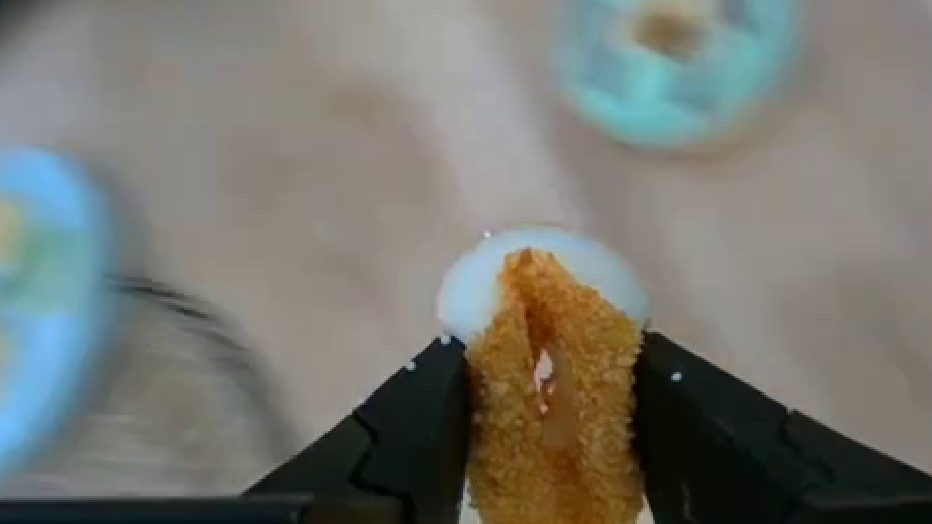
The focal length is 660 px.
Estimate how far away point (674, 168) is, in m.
0.24
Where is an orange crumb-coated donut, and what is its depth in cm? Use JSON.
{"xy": [552, 474], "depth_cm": 9.2}
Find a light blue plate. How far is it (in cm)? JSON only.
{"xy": [41, 300], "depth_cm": 33.3}
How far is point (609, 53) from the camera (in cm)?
22.9
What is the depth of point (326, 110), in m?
0.31
